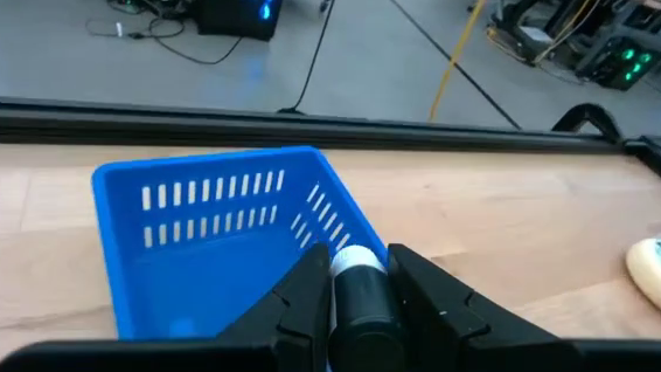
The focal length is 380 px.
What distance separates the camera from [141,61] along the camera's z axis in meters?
1.760

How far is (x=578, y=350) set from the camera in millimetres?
36

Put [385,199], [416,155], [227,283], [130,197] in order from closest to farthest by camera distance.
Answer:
[130,197] < [227,283] < [385,199] < [416,155]

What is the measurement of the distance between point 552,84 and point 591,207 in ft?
11.819

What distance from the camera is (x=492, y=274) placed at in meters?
0.276

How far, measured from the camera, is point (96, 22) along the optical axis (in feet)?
6.132

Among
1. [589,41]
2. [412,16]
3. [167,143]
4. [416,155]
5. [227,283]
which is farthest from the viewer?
[589,41]

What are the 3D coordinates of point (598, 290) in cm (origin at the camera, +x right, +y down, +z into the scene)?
(21.3, 8.3, 30.2)

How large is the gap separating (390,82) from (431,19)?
1.674 metres

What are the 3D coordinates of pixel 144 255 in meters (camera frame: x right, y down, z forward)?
(-0.097, 0.036, 0.193)

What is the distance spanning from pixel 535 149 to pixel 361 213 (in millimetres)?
332

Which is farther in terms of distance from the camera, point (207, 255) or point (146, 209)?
point (207, 255)

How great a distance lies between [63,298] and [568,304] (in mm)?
320

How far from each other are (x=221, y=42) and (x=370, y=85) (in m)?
0.898

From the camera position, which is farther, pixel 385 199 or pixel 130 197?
pixel 385 199

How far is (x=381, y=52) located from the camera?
8.939 ft

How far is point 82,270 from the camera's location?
0.593 ft

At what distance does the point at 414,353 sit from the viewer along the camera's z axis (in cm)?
8.0

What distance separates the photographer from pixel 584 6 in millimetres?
3593

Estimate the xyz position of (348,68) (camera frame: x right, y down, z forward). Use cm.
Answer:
(11.1, -73.3, 237.4)

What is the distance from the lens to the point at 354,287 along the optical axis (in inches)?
3.36

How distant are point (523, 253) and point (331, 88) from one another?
1.916m

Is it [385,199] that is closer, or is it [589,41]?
[385,199]
